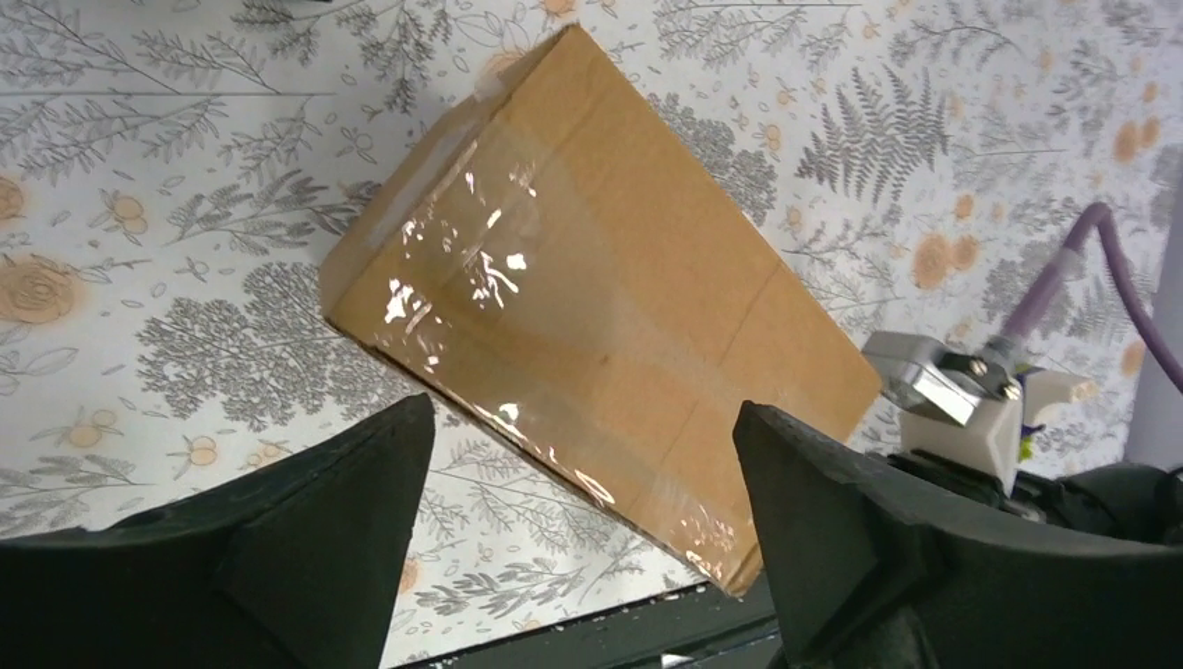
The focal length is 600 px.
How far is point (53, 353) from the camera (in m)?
0.263
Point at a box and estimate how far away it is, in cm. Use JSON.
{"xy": [553, 271], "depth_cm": 18.2}
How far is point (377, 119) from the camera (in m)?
0.299
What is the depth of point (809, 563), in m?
0.102
